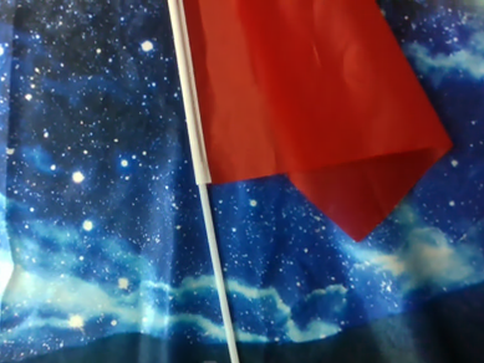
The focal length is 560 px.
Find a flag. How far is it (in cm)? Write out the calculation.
Position in the image: (319, 116)
Edge pixels: (202, 119), (438, 119)
Size in the image = 438 - 202 = 236 px
Physical size ≈ 16.7 cm
Distance = focal length × physical size / size in the image = 560 × 16.7 / 236 = 39.6 cm
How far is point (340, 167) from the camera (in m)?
0.406
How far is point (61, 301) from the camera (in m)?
0.434
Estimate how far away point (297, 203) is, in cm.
41.4
